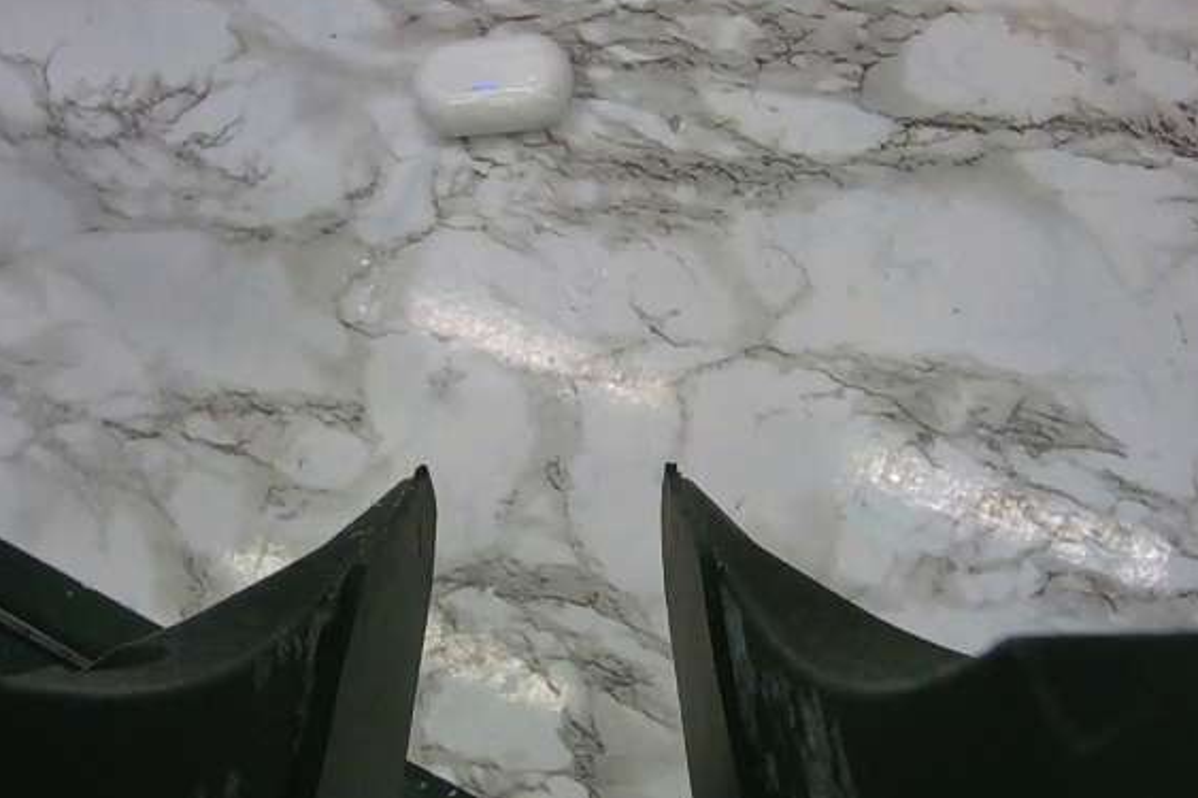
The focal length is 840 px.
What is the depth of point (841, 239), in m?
0.323
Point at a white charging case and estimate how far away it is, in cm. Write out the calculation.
Location: (492, 84)
Edge pixels: (415, 91), (570, 79)
Apparent span = √((570 - 415)² + (91 - 79)²) = 155 px
Physical span ≈ 6.6 cm
Depth = focal length × physical span / apparent span = 840 × 6.6 / 155 = 35.8 cm
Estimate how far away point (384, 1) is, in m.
0.381
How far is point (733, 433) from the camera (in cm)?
31.8
